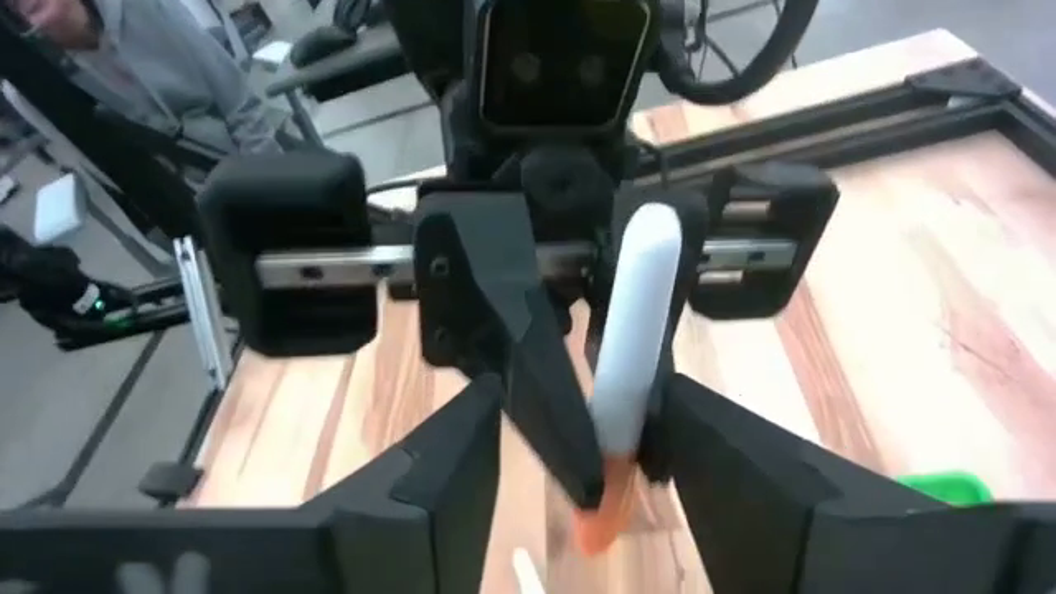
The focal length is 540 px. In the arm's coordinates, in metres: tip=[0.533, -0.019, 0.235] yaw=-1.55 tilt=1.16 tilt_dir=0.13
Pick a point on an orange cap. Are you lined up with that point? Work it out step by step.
Orange cap: pixel (599, 525)
Going straight down, the gripper lands at: (583, 396)
Offset right in the picture ≈ -0.002 m
Offset up in the picture ≈ -0.018 m
Picture right, in the arm's axes = (cos(yaw), sin(yaw)) = (cos(-1.55), sin(-1.55)) = (0.021, -1.000)
Picture up, in the arm's axes = (-sin(yaw), cos(yaw)) = (1.000, 0.021)
Move = offset right · picture right + offset up · picture up = -0.002 · (0.021, -1.000) + (-0.018) · (1.000, 0.021) = (-0.018, 0.002) m
Goal = tip + move = (0.533, -0.019) + (-0.018, 0.002) = (0.515, -0.017) m
Length of the move = √((-0.018)² + 0.002²) = 0.018 m
Lined up (within 0.02 m)? 0.018 < 0.02, so yes
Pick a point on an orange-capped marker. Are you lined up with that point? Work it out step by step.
Orange-capped marker: pixel (650, 248)
Going straight down, the gripper lands at: (583, 396)
Offset right in the picture ≈ 0.017 m
Offset up in the picture ≈ 0.006 m
Picture right, in the arm's axes = (cos(yaw), sin(yaw)) = (cos(-1.55), sin(-1.55)) = (0.021, -1.000)
Picture up, in the arm's axes = (-sin(yaw), cos(yaw)) = (1.000, 0.021)
Move = offset right · picture right + offset up · picture up = 0.017 · (0.021, -1.000) + 0.006 · (1.000, 0.021) = (0.006, -0.017) m
Goal = tip + move = (0.533, -0.019) + (0.006, -0.017) = (0.539, -0.036) m
Length of the move = √(0.006² + (-0.017)²) = 0.018 m
Lined up (within 0.02 m)? 0.018 < 0.02, so yes
